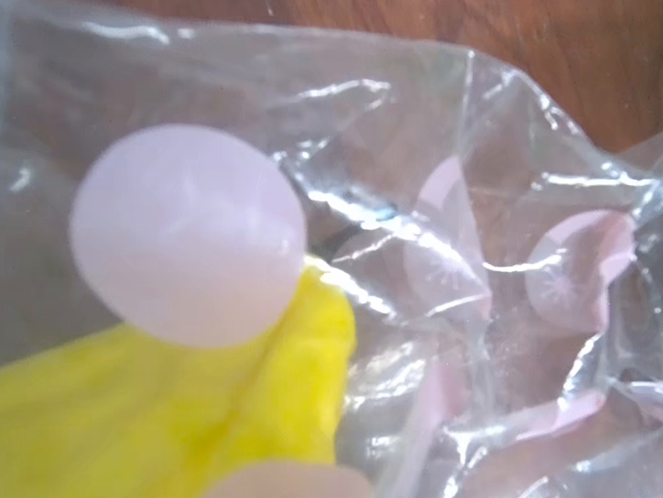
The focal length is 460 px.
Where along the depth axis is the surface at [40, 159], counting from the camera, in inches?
4 in
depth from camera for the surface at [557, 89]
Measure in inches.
5 in
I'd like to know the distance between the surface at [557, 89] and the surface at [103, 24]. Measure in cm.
10 cm
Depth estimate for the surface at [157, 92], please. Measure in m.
0.10 m
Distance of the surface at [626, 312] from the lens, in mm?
110 mm
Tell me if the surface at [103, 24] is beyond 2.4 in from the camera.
yep
